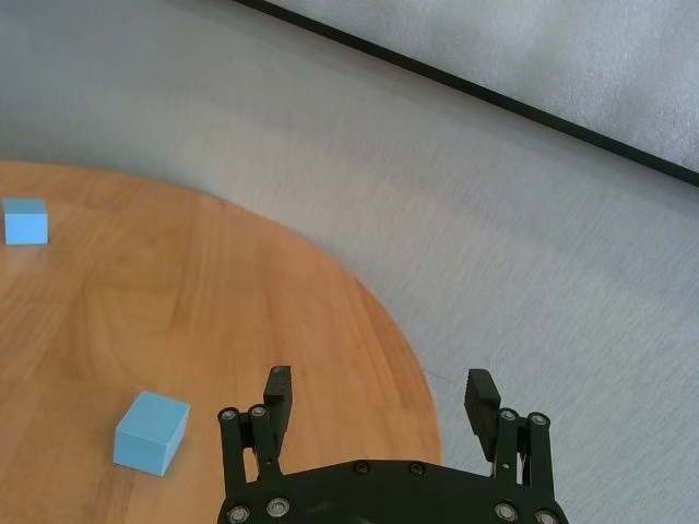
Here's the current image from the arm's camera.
How far is the point at [588, 263] from the point at [438, 362], in centimeters? Answer in a sentence. Answer: They're about 23.2cm apart.
The point at [58, 419] from the point at [31, 380], distance, in centimeters? Tell me briefly. Answer: 3.7cm or so.
Is the point at [509, 365] less than 93cm from the camera? (Y/N) Answer: Y
how far away is the point at [588, 263] from the camera in this shot
(in centimeters) Tell me briefly. Answer: 49.8cm from the camera.
Which one is farther, camera-wise: the point at [31, 380] or the point at [545, 185]? Answer in a sentence. Answer: The more distant is the point at [545, 185].
Depth to the point at [58, 419], please. (in centimeters) Tell me briefly. Answer: Around 25.8cm.
How far off is the point at [545, 185] from the point at [24, 440], in centimeters? Tell me briefly. Answer: 50.3cm
